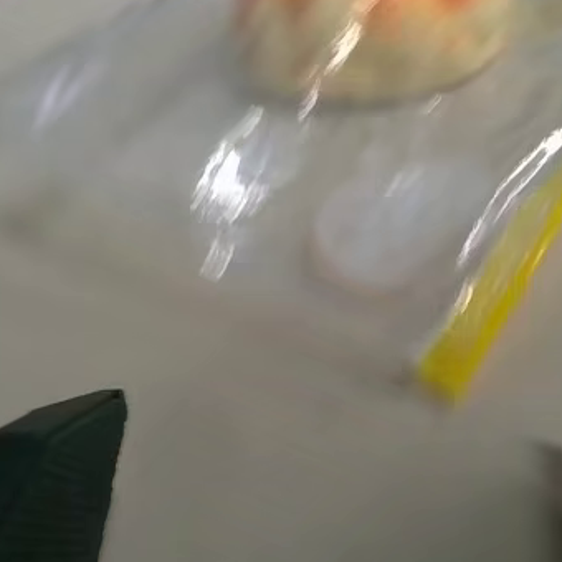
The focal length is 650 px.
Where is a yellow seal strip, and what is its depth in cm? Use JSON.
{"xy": [452, 359], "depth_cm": 12.5}
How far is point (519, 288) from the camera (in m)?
0.132
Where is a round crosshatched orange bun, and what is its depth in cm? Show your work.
Pixel: (331, 28)
Endpoints: (235, 29), (508, 29)
Size in the image = 508 − 235 = 273 px
Actual size ≈ 8.9 cm
Depth = focal length × actual size ÷ size in the image = 650 × 8.9 ÷ 273 = 21.2 cm
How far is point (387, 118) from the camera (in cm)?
18.4
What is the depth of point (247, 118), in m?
0.193
